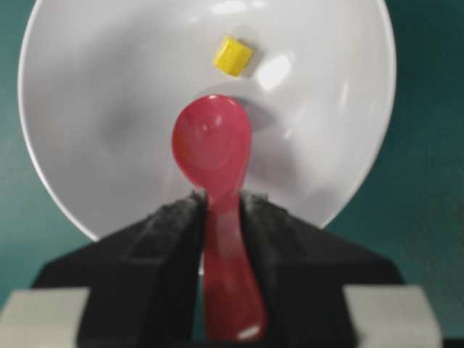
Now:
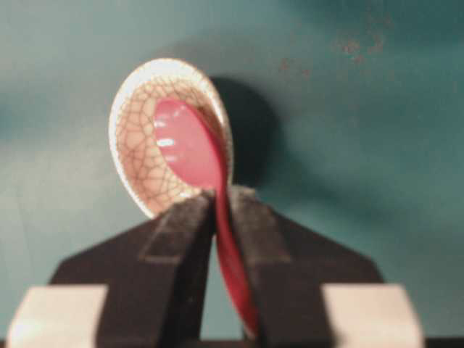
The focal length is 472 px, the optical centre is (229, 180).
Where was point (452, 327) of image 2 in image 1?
out of view
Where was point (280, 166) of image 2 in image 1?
out of view
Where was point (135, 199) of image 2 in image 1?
out of view
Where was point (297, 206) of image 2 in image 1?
out of view
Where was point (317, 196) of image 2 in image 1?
out of view
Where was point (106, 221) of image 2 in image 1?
out of view
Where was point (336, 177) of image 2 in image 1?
out of view
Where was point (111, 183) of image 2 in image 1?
out of view
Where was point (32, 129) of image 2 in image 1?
out of view
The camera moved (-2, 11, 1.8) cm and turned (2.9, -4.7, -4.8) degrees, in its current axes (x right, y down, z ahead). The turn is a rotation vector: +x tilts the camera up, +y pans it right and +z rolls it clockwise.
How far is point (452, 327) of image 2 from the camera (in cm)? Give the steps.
Same point in image 1: out of view, so can't triangulate
Estimated depth ~ 18.5 cm
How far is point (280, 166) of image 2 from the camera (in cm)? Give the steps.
Same point in image 1: out of view, so can't triangulate
Estimated depth ~ 20.9 cm
